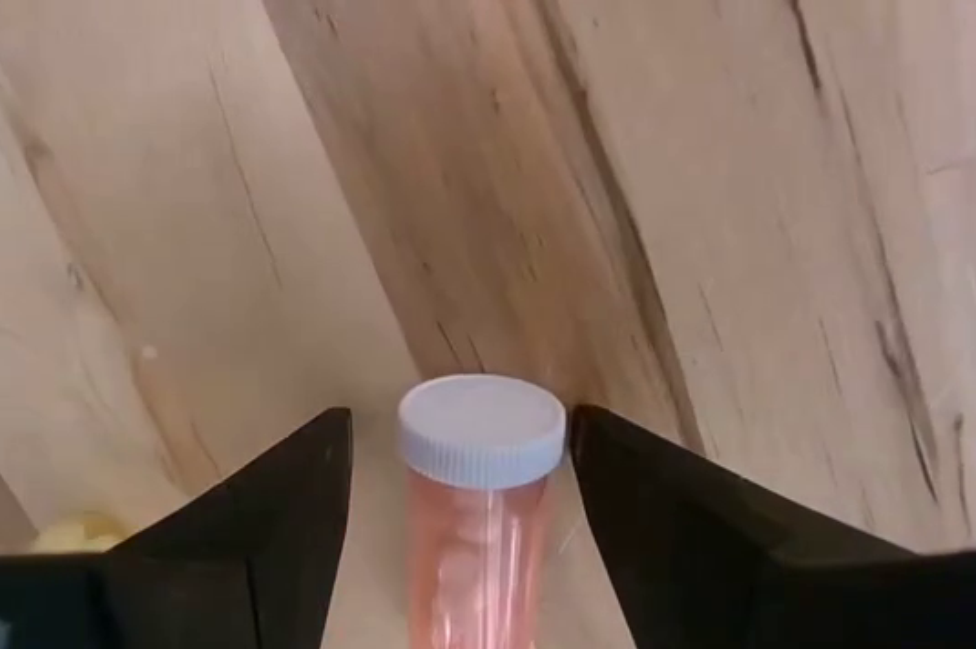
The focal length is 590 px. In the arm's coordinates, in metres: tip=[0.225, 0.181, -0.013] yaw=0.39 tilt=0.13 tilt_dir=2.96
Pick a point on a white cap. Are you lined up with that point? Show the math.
White cap: at (484, 422)
Spot straight below the gripper: (475, 426)
Gap right in the picture ≈ 0.001 m
Gap up in the picture ≈ 0.005 m
Picture right, in the arm's axes = (cos(yaw), sin(yaw)) = (cos(0.39), sin(0.39)) = (0.925, 0.380)
Picture up, in the arm's axes = (-sin(yaw), cos(yaw)) = (-0.380, 0.925)
Move = gap right × picture right + gap up × picture up = 0.001 × (0.925, 0.380) + 0.005 × (-0.380, 0.925) = (-0.001, 0.005) m
Target = tip + move = (0.225, 0.181) + (-0.001, 0.005) = (0.224, 0.186) m
Length of the move = √((-0.001)² + 0.005²) = 0.005 m
Lined up (within 0.02 m)? 0.005 < 0.02, so yes
